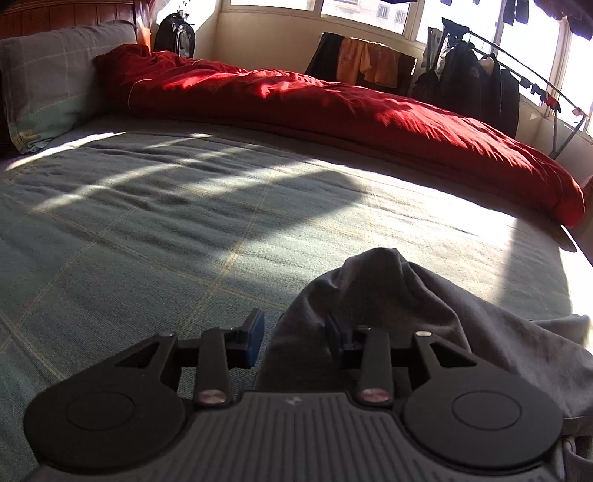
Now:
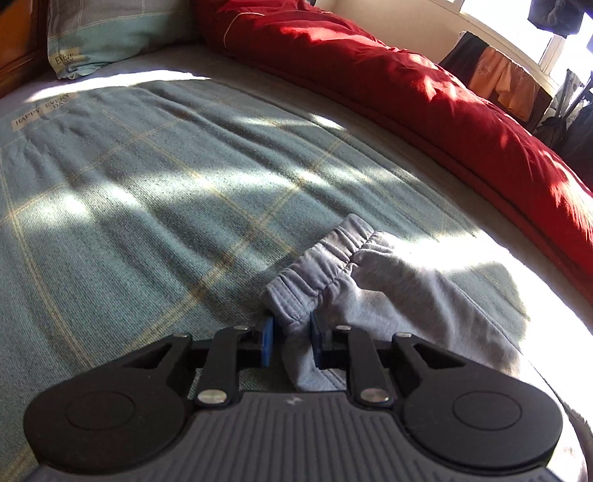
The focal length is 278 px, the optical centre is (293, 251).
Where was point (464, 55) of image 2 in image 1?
[326, 52]
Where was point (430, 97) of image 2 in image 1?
[264, 96]
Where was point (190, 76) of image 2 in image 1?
[113, 134]
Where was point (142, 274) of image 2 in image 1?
[113, 205]
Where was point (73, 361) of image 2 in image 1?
[85, 237]
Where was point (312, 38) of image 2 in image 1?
[184, 86]
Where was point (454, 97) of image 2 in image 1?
[284, 89]
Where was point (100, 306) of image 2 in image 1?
[96, 218]
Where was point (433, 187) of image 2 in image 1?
[274, 147]
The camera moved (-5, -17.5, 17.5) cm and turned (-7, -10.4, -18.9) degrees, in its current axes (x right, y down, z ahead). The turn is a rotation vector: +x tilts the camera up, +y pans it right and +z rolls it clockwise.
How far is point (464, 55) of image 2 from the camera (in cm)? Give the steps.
Same point in image 1: (326, 52)
Lens distortion: too large to triangulate
Depth by eye ~ 90.7 cm
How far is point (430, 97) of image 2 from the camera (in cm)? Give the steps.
Same point in image 1: (264, 96)
Lens distortion: too large to triangulate
Depth by eye ~ 34.6 cm
